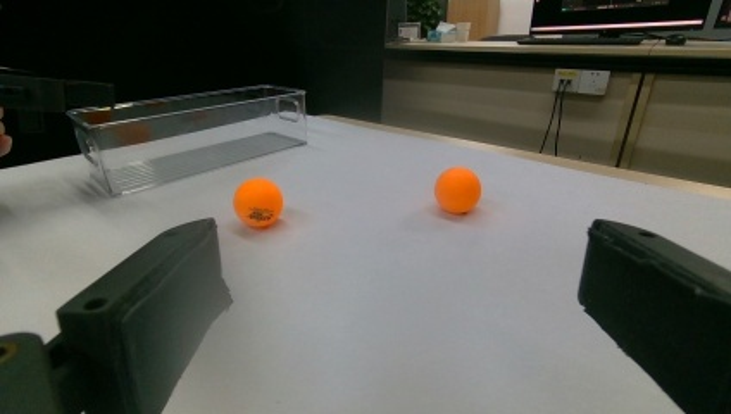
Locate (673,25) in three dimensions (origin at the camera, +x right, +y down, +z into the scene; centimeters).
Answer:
(109.5, -64.4, 132.3)

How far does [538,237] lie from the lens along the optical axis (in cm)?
29.0

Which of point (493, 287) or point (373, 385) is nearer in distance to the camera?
point (373, 385)

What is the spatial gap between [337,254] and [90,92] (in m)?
0.30

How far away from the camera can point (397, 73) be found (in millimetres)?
1851

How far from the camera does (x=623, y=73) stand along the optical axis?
124.4 centimetres

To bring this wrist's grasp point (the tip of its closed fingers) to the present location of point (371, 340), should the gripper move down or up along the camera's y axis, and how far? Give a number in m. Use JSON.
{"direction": "down", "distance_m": 0.065}

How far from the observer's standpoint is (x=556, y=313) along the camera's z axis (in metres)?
0.21

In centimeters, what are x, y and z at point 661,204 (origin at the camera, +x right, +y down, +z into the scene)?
(26.4, -0.2, 33.2)

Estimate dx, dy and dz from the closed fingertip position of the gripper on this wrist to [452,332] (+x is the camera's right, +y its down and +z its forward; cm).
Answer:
(3.9, 6.2, 9.1)

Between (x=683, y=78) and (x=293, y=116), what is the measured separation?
1.29 metres

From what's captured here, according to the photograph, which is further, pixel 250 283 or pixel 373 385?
pixel 250 283

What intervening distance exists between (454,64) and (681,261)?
1.72 meters

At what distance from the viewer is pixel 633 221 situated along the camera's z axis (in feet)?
1.01

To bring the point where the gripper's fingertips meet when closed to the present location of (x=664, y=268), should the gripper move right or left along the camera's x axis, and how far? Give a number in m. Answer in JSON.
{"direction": "right", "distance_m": 0.040}

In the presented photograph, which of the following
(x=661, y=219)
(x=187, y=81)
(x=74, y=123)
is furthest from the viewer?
(x=187, y=81)

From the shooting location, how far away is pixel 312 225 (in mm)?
316

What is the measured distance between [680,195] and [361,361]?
1.138ft

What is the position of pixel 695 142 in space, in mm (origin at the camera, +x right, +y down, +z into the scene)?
(1048, -203, 1179)

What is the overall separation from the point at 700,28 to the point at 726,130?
0.42 meters

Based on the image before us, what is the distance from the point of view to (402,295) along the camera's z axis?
231 millimetres

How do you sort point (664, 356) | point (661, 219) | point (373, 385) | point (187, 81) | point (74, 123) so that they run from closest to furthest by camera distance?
point (664, 356) < point (373, 385) < point (661, 219) < point (74, 123) < point (187, 81)

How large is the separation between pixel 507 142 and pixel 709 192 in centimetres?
122.5

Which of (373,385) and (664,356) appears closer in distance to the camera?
(664,356)

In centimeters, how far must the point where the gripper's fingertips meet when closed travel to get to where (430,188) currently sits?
27.5

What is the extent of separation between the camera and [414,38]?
2.06 meters

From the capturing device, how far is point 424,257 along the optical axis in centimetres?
26.8
